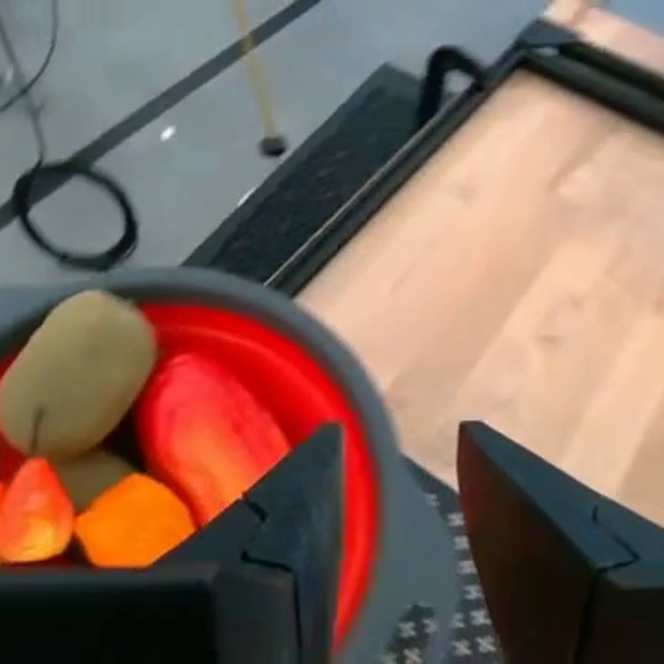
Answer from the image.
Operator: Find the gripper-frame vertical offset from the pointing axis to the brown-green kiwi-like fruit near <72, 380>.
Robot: Go 3.8 centimetres down.
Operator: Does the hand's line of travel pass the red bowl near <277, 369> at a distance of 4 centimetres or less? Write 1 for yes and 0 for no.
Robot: 0
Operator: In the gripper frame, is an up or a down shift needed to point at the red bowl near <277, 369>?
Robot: Move the gripper down.
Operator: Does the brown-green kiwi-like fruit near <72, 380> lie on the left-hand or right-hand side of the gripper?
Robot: I'm going with left.
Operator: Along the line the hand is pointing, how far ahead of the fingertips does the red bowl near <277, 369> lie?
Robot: 15.7 centimetres.
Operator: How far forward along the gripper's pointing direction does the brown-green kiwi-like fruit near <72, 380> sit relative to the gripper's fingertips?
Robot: 11.3 centimetres ahead.
